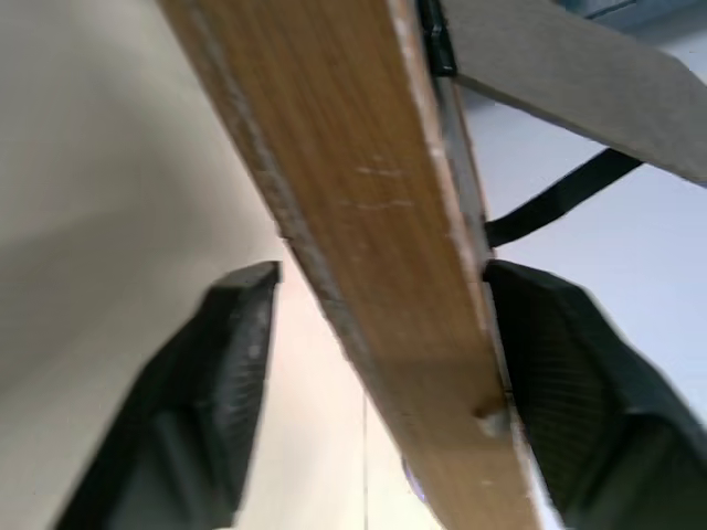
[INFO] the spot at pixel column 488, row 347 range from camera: 0.077 meters
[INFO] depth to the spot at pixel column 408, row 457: 0.097 meters
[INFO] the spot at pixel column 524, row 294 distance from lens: 0.081 meters
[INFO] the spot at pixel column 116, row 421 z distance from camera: 0.062 meters
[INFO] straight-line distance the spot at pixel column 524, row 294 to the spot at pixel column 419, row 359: 0.023 meters
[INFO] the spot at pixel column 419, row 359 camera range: 0.079 meters
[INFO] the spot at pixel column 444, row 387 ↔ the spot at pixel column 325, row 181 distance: 0.045 meters
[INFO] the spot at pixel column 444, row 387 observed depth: 0.082 meters
